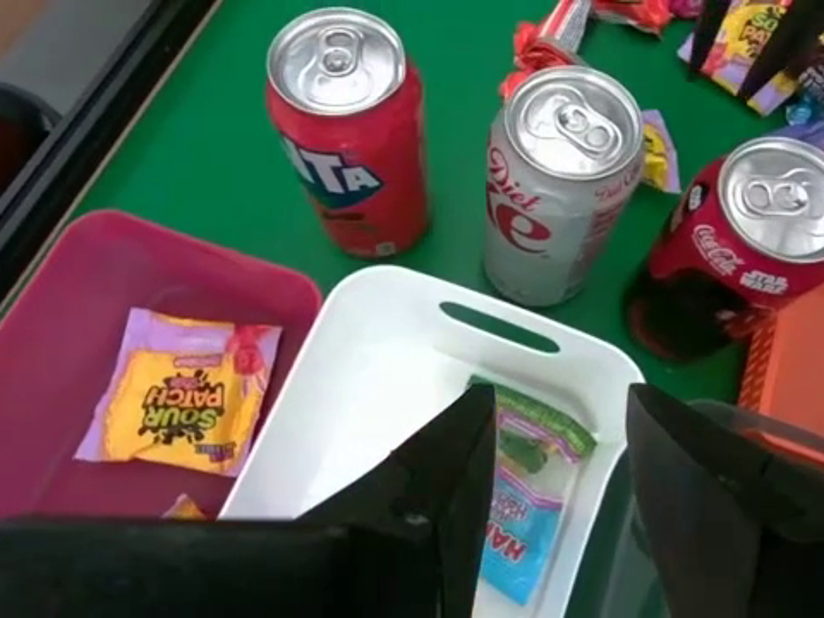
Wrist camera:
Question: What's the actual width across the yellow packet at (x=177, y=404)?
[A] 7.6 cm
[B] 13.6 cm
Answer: A

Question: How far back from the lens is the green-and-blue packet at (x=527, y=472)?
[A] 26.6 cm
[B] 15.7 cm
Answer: A

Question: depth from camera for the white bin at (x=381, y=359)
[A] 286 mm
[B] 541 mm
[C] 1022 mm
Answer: A

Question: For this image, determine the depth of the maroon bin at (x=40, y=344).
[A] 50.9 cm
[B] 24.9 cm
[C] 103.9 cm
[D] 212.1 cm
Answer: B

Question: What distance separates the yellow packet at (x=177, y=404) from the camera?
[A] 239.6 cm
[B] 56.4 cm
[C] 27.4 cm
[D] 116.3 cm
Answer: C

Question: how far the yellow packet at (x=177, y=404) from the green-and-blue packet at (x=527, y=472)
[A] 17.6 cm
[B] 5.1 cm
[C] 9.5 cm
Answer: A

